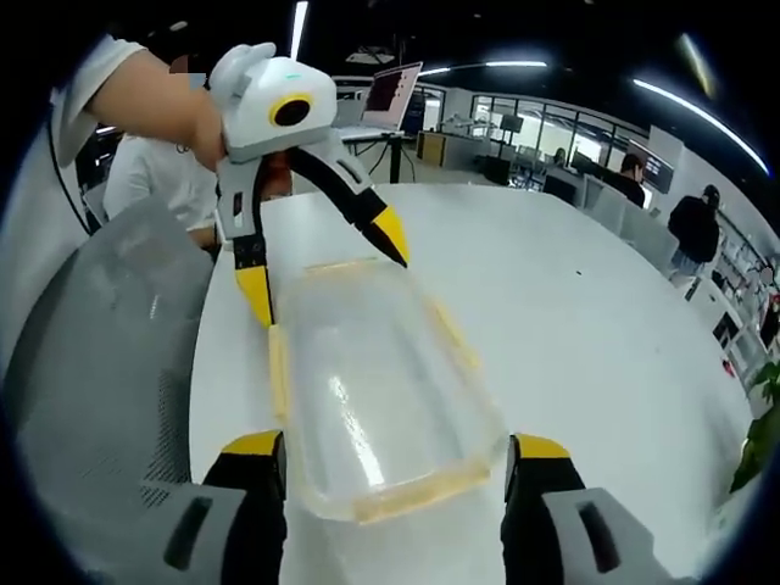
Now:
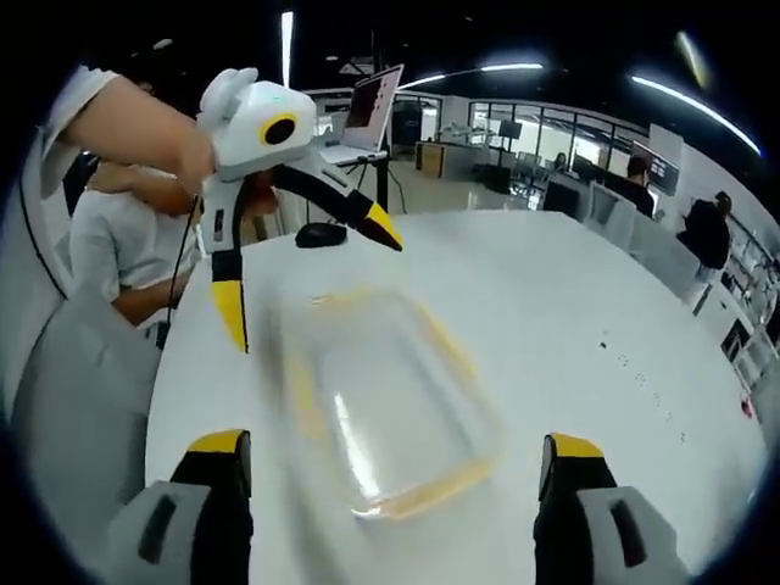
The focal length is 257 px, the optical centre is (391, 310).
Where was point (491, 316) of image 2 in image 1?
[490, 245]
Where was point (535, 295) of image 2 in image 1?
[524, 239]
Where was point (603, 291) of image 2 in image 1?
[582, 247]
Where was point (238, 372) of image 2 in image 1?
[299, 266]
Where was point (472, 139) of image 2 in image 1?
[473, 131]
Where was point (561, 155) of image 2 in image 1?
[560, 150]
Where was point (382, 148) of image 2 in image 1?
[401, 128]
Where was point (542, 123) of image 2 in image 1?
[544, 119]
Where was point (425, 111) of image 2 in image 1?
[429, 102]
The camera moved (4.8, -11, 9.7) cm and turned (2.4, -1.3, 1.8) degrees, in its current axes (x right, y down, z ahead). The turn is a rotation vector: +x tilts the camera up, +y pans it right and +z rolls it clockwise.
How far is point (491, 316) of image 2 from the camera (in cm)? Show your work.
Same point in image 1: (490, 245)
Lens distortion: too large to triangulate
Depth by eye ~ 32.1 cm
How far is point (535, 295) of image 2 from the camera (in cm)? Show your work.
Same point in image 1: (524, 239)
Lens distortion: too large to triangulate
Depth by eye ~ 36.1 cm
